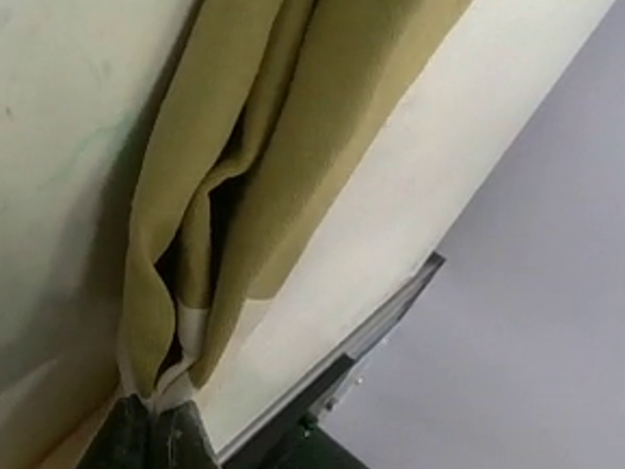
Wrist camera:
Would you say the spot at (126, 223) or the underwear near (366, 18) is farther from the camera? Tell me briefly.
The spot at (126, 223) is further.
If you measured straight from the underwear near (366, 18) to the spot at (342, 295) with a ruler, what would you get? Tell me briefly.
Roughly 302 millimetres.
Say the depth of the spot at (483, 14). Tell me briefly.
275 millimetres, roughly.
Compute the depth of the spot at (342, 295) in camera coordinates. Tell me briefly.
I'd estimate 411 millimetres.
